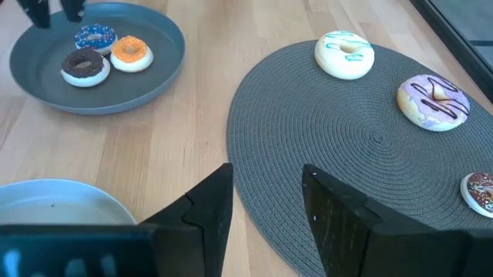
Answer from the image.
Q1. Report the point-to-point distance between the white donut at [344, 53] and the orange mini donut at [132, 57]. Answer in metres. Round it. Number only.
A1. 0.28

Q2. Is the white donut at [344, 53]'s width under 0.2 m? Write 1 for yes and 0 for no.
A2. 1

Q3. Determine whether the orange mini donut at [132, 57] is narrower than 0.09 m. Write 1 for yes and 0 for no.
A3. 1

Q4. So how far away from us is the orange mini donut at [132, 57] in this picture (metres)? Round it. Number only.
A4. 0.31

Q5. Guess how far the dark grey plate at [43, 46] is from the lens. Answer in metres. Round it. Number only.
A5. 0.32

